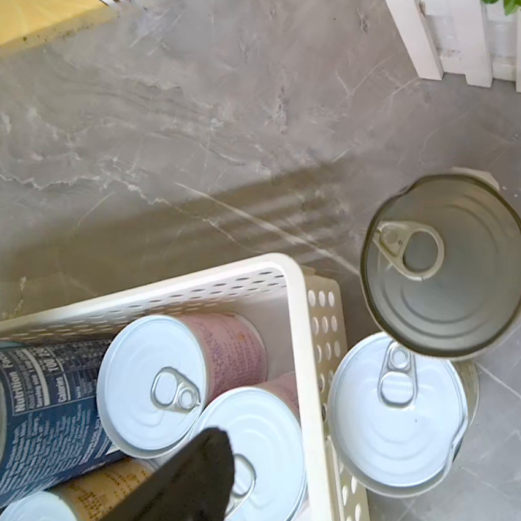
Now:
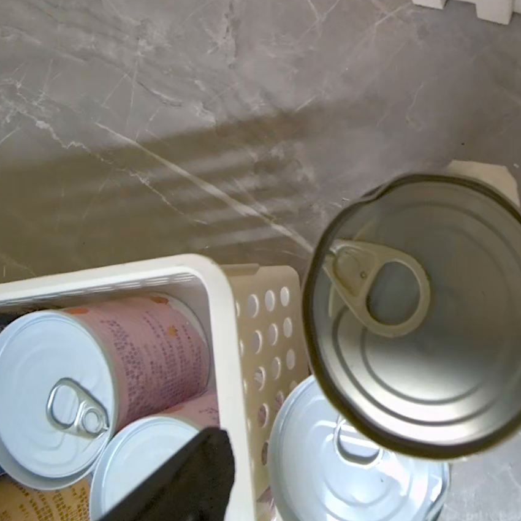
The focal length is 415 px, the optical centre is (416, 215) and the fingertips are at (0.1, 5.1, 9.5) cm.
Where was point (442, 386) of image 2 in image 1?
[454, 310]
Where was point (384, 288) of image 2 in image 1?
[414, 249]
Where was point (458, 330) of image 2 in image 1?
[464, 271]
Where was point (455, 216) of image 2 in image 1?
[457, 199]
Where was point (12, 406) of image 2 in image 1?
[123, 393]
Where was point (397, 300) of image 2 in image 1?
[423, 256]
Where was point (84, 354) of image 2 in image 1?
[182, 347]
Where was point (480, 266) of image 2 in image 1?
[475, 228]
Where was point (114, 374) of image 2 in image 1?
[205, 360]
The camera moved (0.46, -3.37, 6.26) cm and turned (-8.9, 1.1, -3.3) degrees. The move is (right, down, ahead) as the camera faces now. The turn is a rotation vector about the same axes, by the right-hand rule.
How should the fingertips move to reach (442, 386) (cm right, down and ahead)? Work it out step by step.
Same point in image 1: (454, 310)
Lens distortion: small
With the camera's turn undone = (454, 310) rotated by (8.9, -1.1, 3.3) degrees = (442, 246)
Shift in y = 246 - 386 = -140 px
Pixels from centre = 246 - 215 = 31 px
Depth = (focal length * move down - pixels from centre * move ahead) / shift = (415 * (-3.37) - 31 * 6.26) / (-140) = (-1398.55 - 194.06) / (-140) = -1592.61 / (-140) = 11.4 cm
Right of the camera ~ 0.7 cm
Down from the camera ~ 4.4 cm
Offset = (right, down, depth) - fingertips = (0.7, 4.4, 11.4) - (0.1, 5.1, 9.5) = (0.6, -0.7, 1.9) cm
Between the fingers? no
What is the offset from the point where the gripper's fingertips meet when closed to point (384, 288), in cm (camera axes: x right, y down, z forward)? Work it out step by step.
Same point in image 1: (414, 249)
Lens distortion: small
With the camera's turn undone = (414, 249) rotated by (8.9, -1.1, 3.3) degrees = (406, 184)
Shift in y = 184 - 288 = -104 px
Pixels from centre = 184 - 215 = -31 px
Depth = (focal length * move down - pixels from centre * move ahead) / shift = (415 * (-3.37) - (-31) * 6.26) / (-104) = (-1398.55 - (-194.06)) / (-104) = -1204.49 / (-104) = 11.6 cm
Right of the camera = (x - centre x) * depth / focal length = (384 - 416) * 11.6 / 415 = -0.9 cm
Down from the camera = (y - centre y) * depth / focal length = (288 - 215) * 11.6 / 415 = 2.0 cm
Offset = (right, down, depth) - fingertips = (-0.9, 2.0, 11.6) - (0.1, 5.1, 9.5) = (-1.0, -3.1, 2.1) cm
Between the fingers? no
